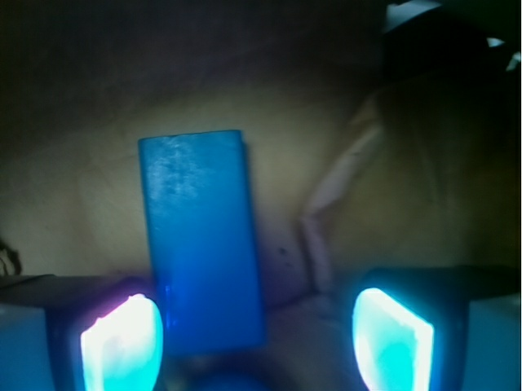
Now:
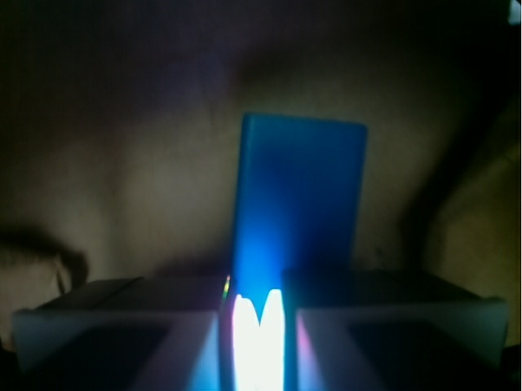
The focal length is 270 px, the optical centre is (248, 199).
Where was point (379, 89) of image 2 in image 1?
[278, 97]
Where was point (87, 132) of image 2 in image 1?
[20, 142]
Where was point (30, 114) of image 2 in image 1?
out of view
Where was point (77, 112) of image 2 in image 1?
[13, 126]
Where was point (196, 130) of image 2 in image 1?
[112, 138]
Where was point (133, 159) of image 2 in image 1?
[56, 164]
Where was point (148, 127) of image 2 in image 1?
[70, 136]
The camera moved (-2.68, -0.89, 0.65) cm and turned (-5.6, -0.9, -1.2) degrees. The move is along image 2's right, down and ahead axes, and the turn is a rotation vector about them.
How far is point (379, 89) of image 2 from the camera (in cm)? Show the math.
Match in image 1: (278, 97)
Lens distortion: small
With the camera's turn undone = (278, 97) rotated by (5.6, 0.9, 1.2) degrees = (286, 66)
Parallax in x = 286 - 379 = -93 px
Pixels from centre = 286 - 248 = 38 px
Depth = (focal length * move right - pixels from centre * move ahead) / parallax = (270 * (-2.68) - 38 * 0.65) / (-93) = (-723.6 - 24.7) / (-93) = -748.3 / (-93) = 8.0 cm
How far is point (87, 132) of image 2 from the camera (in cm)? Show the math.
Match in image 1: (20, 142)
Lens distortion: too large to triangulate
Depth by eye: about 7.3 cm
